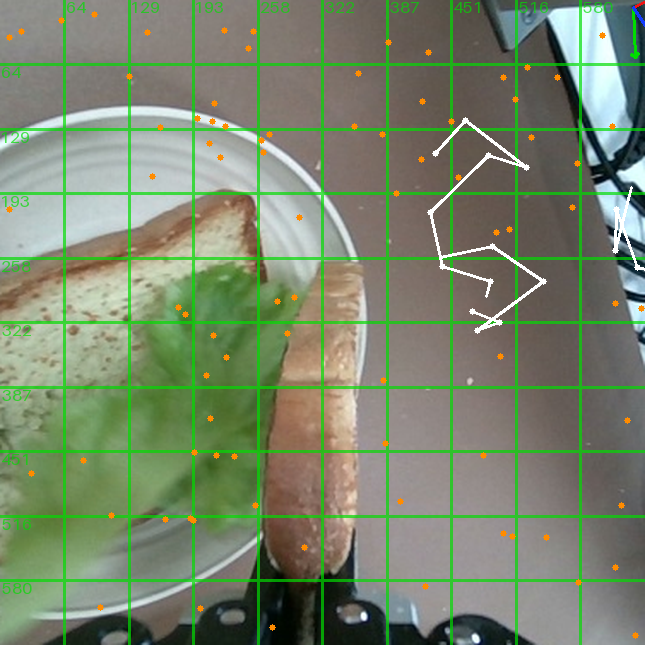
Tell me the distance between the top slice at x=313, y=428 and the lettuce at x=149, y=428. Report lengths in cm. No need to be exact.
Approximately 11 cm.

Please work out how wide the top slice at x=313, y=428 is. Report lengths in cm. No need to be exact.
Approximately 2 cm.

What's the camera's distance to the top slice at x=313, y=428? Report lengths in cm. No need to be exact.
Approximately 14 cm.

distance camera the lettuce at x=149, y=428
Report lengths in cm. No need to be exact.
Approximately 22 cm.

